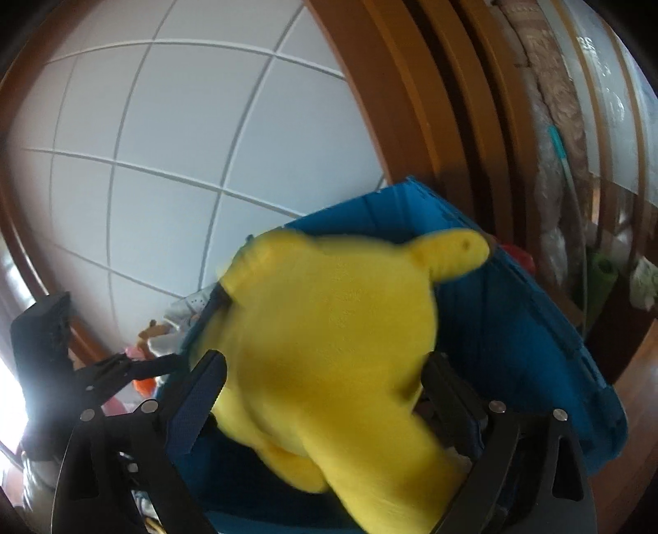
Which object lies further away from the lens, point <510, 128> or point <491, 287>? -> point <510, 128>
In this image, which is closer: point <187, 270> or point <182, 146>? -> point <182, 146>
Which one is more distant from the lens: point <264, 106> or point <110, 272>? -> point <110, 272>
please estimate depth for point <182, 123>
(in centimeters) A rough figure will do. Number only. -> 53
